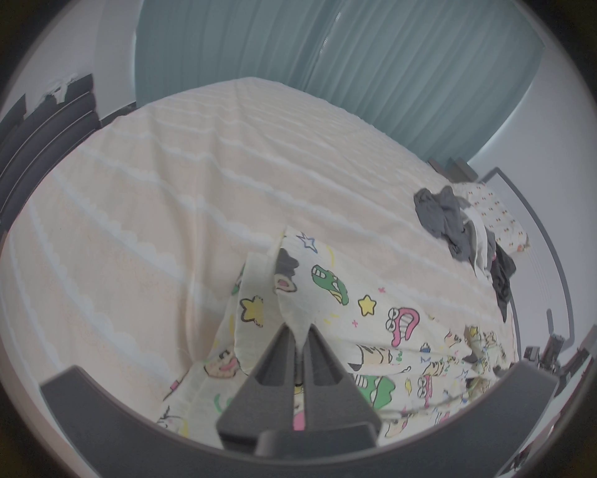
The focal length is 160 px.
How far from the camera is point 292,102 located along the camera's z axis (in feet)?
1.728

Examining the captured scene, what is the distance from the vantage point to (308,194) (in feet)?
0.764

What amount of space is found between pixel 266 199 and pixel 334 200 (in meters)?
0.109

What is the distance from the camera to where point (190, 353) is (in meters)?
0.092

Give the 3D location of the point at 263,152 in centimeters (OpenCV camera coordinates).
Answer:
(-6.0, -15.1, 25.6)

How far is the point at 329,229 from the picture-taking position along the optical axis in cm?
20.9

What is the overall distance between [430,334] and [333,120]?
73.0 centimetres

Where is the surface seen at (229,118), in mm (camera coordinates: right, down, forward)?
(-155, -273, 294)

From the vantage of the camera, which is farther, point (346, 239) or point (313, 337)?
point (346, 239)

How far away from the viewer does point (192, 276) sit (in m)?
0.121

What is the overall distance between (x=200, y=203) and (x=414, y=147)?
1678mm

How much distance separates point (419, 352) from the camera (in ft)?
0.435

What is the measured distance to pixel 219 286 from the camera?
0.127 meters

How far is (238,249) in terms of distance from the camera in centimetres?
15.1

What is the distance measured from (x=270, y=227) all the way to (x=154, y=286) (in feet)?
0.424

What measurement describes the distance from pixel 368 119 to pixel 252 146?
126.6cm

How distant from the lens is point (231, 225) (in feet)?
0.533

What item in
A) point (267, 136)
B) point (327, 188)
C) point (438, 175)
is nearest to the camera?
point (327, 188)

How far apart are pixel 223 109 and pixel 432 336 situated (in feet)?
1.975

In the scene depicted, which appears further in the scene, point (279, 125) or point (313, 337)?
point (279, 125)

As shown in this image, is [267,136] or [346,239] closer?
[346,239]

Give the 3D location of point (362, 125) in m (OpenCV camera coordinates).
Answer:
(0.343, -0.609, 0.716)

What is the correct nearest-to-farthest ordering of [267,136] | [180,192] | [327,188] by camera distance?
[180,192] → [327,188] → [267,136]
